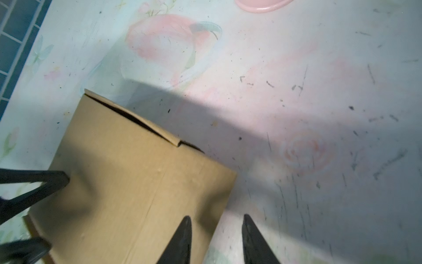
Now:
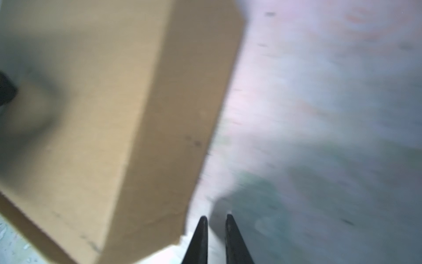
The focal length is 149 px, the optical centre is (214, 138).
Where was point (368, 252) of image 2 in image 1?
out of view
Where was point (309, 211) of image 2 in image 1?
out of view
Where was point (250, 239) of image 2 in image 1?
out of view
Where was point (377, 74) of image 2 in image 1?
[301, 199]
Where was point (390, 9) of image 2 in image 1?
[311, 157]
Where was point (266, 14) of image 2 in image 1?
[237, 137]
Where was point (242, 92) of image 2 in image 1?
hidden
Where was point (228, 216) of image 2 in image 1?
on the gripper
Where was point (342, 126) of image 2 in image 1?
[278, 231]
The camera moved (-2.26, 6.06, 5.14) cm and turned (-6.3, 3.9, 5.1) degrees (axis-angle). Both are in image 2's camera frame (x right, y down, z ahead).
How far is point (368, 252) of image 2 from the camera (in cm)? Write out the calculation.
Same point in image 1: out of view, so can't triangulate
Depth by eye ≈ 7.7 cm
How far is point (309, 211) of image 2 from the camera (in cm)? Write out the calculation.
Same point in image 1: out of view, so can't triangulate
Depth by eye ≈ 8.6 cm
